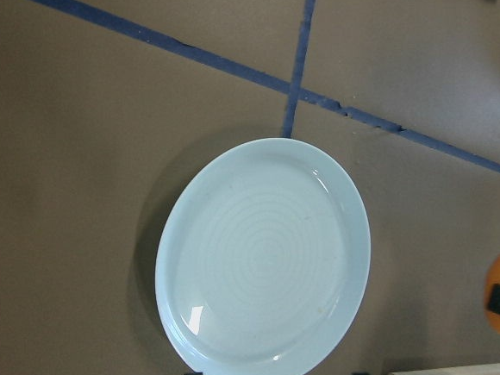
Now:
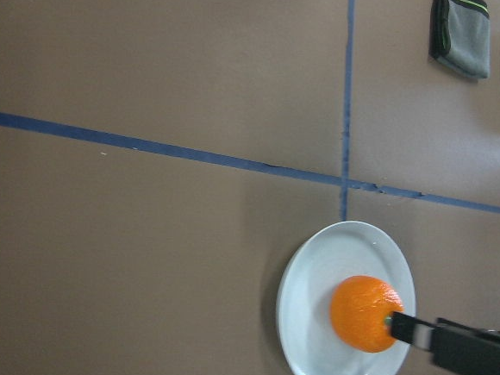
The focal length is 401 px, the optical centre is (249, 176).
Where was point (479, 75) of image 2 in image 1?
out of view
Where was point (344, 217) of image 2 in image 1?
[287, 139]
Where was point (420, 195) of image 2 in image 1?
[399, 129]
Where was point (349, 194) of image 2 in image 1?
[299, 109]
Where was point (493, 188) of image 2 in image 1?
[496, 140]
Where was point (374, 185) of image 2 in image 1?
[337, 104]
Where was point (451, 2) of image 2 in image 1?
out of view
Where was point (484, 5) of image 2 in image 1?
out of view
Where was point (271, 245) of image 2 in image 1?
[168, 158]
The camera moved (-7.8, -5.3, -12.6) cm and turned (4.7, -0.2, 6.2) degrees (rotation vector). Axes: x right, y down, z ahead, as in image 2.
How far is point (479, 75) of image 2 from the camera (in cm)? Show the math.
In image 1: out of view, so can't triangulate
Estimated depth ≈ 58.9 cm
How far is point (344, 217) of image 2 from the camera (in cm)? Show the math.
In image 1: (287, 139)
Lens distortion: small
Corrected for the turn = (287, 139) rotated by (-4.7, 0.2, -6.2) degrees = (286, 168)
Disparity in x = 286 − 344 = -58 px
Pixels from centre = 286 − 249 = 37 px
Depth = (focal length × move right − pixels from centre × move ahead) / disparity = (401 × (-7.8) − 37 × (-12.6)) / (-58) = (-3127.8 − (-466.2)) / (-58) = -2661.6 / (-58) = 45.9 cm
